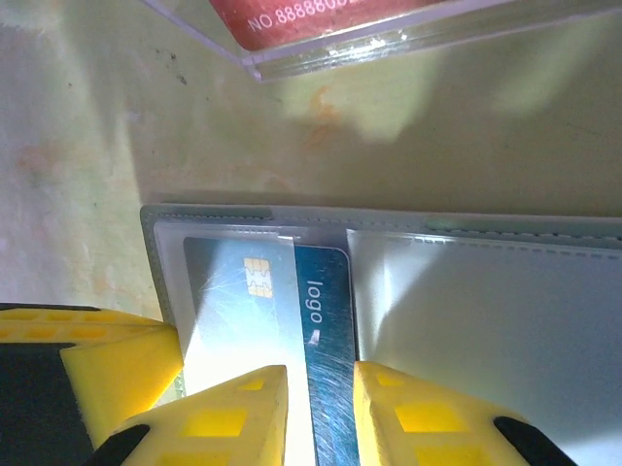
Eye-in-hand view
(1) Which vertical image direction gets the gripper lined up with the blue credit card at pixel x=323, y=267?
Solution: up
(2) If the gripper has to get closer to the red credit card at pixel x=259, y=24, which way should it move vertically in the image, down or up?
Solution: up
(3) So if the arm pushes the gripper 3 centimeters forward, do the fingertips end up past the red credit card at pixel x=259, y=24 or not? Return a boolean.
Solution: true
